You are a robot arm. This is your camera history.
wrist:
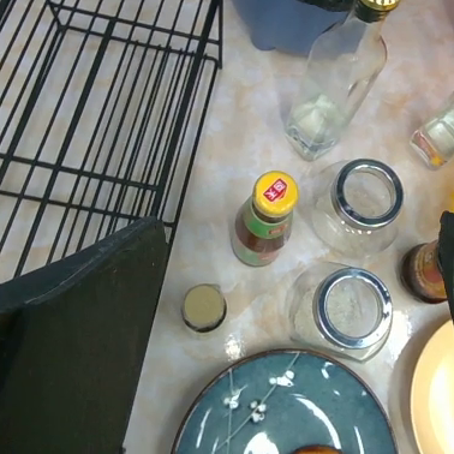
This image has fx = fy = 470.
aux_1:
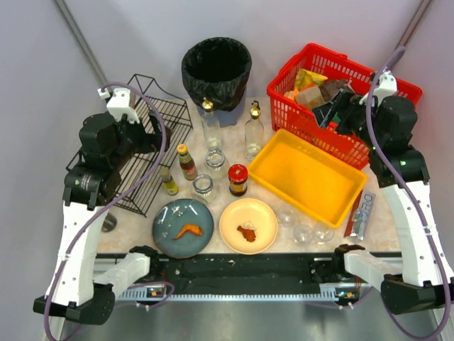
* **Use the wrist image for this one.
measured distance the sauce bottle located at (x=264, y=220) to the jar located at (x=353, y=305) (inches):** 4.7
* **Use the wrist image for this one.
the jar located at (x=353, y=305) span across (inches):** 3.7
